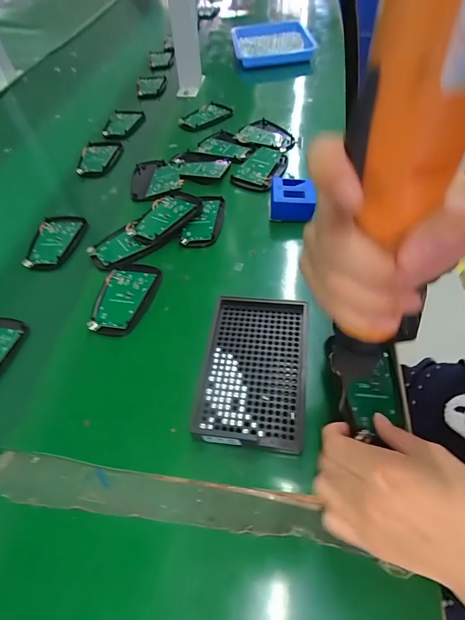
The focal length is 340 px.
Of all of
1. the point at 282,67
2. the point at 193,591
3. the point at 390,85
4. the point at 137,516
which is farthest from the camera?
the point at 282,67

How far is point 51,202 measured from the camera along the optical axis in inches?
41.51

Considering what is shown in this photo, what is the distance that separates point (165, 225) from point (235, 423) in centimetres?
26.4

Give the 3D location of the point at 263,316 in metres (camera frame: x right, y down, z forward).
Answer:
(0.031, 0.007, 0.338)

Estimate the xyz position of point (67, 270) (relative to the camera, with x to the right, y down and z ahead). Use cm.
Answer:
(-61.0, -14.7, 126.3)

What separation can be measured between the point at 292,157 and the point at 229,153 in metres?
0.098

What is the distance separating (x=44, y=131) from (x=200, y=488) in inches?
36.75

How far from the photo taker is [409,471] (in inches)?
7.67

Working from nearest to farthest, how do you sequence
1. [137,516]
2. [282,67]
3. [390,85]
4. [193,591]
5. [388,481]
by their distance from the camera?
[390,85], [388,481], [193,591], [137,516], [282,67]

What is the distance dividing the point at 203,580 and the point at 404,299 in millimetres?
223

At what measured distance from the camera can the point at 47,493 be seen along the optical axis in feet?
0.885

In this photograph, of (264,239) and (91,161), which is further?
(91,161)

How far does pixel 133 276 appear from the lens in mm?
396

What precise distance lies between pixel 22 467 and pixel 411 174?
1.112ft

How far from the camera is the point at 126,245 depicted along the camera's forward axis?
0.432m

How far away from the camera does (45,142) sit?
87.5 centimetres

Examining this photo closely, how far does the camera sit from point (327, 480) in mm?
233

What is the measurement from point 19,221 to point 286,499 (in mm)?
1167

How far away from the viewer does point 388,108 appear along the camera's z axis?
0.381ft

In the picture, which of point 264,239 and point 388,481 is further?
point 264,239

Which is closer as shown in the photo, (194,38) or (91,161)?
(91,161)

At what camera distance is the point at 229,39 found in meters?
0.827

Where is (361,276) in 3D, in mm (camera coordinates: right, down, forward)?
(57, -15, 152)
